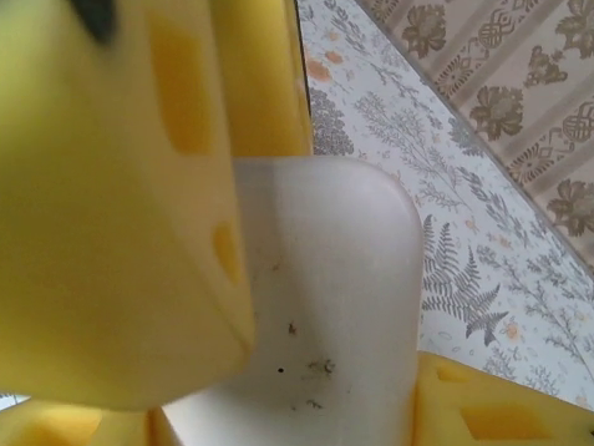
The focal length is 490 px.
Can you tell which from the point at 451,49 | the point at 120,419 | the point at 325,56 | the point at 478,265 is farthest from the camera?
the point at 451,49

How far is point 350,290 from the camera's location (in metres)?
0.072

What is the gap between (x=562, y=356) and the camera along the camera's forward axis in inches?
17.80

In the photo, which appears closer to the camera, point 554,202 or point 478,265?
point 478,265

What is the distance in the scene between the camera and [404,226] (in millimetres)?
75

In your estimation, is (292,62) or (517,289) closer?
(292,62)

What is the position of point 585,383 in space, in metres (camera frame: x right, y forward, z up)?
(0.256, 0.448, -0.141)

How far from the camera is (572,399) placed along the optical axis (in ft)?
1.415

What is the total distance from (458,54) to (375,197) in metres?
0.588

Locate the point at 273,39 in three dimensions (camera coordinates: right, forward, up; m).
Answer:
(-0.004, 0.086, 0.033)

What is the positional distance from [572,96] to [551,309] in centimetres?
22.4

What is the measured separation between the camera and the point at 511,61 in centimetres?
55.1

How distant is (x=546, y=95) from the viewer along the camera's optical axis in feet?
1.754

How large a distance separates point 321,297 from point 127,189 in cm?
3.9

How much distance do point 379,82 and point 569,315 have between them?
310 millimetres

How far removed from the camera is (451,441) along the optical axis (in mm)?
63

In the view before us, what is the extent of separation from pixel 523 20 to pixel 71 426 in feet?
1.934

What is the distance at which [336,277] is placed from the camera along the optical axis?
72 millimetres

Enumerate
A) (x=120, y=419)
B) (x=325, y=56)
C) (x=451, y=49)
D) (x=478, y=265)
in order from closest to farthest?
(x=120, y=419) → (x=478, y=265) → (x=325, y=56) → (x=451, y=49)

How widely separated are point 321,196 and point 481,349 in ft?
1.294

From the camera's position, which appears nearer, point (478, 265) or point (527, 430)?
point (527, 430)

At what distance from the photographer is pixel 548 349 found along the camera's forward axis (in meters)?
0.450

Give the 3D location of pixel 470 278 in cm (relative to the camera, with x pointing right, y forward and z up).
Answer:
(15.8, 45.6, -5.0)
